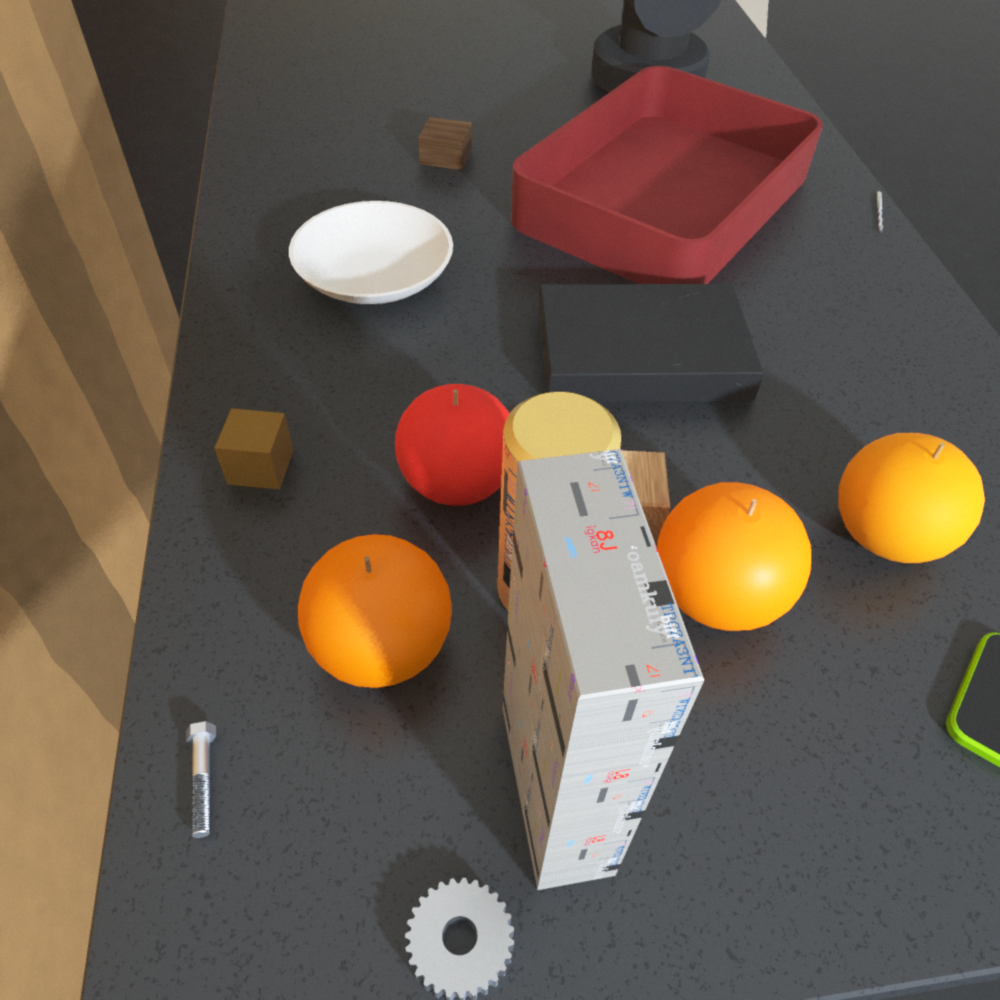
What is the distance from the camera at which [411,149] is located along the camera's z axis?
0.79 m

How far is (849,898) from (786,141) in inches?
25.46

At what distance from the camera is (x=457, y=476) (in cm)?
47.5

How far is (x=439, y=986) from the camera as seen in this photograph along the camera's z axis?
0.34 m

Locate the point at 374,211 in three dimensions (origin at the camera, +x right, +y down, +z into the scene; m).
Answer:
(-0.101, -0.233, 0.682)

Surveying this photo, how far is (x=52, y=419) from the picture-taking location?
0.97m

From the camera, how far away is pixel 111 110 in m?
2.73

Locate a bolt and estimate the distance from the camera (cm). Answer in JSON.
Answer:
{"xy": [200, 775], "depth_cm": 40.0}

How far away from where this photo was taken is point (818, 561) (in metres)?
0.50

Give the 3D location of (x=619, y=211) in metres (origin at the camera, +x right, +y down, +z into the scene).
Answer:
(0.102, -0.247, 0.723)

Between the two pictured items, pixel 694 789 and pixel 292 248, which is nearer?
pixel 694 789

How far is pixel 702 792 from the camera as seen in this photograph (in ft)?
1.35

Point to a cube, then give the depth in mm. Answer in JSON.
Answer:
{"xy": [254, 448], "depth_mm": 500}

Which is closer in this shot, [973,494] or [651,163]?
[973,494]

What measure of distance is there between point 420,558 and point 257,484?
15.7cm

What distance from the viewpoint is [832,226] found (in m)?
0.72

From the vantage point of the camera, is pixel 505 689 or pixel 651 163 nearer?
pixel 505 689

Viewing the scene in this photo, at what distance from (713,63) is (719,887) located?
0.85 m

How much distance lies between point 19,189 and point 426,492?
755mm
